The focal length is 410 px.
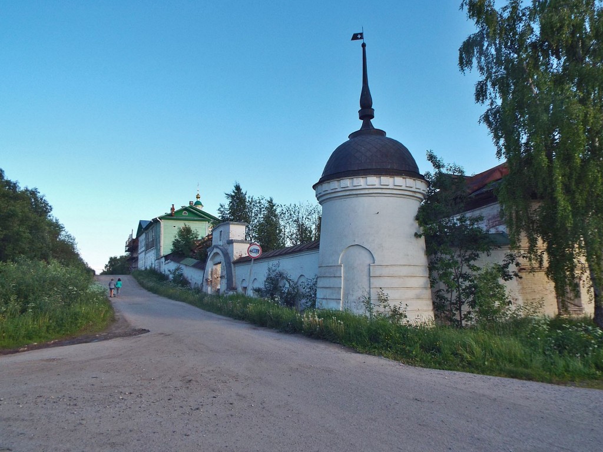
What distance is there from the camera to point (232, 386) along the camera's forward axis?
17.4ft

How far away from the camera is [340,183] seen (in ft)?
35.7

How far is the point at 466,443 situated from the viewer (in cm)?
367

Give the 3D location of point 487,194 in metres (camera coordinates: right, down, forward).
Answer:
(5.72, -0.97, 12.72)

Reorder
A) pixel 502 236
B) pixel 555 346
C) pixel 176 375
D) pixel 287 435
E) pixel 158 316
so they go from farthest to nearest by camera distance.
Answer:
pixel 158 316 → pixel 502 236 → pixel 555 346 → pixel 176 375 → pixel 287 435

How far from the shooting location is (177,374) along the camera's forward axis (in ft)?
19.5

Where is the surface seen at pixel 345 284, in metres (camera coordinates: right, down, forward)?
(1.15, 1.52, 10.70)

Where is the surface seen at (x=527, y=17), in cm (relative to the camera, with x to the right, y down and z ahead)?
(533, -493, 975)

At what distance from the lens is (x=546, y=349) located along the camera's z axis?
711cm

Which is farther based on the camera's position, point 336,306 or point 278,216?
point 278,216

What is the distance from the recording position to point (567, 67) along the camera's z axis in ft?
29.7

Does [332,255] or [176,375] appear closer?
[176,375]

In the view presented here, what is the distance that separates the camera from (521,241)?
1132cm

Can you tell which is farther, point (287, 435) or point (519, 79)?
point (519, 79)

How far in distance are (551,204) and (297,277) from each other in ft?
27.0

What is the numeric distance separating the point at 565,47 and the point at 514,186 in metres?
3.25

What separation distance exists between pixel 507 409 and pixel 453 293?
272 inches

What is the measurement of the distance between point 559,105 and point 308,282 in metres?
8.58

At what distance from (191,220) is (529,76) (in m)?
40.1

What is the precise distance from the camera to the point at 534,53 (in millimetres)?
9555

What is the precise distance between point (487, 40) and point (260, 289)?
11.6m

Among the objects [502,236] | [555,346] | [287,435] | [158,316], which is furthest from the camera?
[158,316]

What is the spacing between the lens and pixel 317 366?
21.3ft
